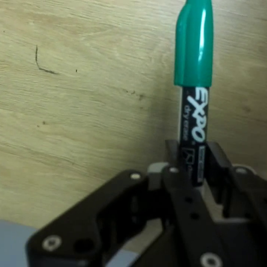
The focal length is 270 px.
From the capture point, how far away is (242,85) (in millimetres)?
305

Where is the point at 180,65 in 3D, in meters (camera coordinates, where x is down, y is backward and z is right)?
(-0.039, -0.153, 0.027)

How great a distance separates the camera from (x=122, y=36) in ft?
0.99

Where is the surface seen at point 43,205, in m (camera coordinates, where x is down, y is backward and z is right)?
(0.111, -0.421, -0.138)

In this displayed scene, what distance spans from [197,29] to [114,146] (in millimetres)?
234

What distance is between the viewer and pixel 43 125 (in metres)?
0.36

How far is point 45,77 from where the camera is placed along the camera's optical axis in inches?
13.27

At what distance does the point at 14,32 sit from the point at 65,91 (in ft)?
0.29

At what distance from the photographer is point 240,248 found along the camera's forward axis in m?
0.08

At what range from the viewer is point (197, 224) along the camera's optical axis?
8.4 centimetres

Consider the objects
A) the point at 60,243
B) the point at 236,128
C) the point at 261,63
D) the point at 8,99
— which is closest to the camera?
the point at 60,243

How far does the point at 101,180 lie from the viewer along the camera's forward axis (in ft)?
1.27

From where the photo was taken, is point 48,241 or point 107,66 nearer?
point 48,241

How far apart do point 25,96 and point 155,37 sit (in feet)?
0.59

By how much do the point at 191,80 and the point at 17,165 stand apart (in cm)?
32.8

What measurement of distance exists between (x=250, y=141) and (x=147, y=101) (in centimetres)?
13.5

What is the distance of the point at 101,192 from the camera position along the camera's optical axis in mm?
109

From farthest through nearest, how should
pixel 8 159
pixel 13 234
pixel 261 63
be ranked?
pixel 13 234
pixel 8 159
pixel 261 63

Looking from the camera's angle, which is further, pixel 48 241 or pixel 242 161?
pixel 242 161

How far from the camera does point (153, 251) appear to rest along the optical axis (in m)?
0.08

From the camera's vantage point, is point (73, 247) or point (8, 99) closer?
point (73, 247)

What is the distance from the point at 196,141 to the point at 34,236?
0.10 meters

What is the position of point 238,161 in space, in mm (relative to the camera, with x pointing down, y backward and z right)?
(36, -344, 133)
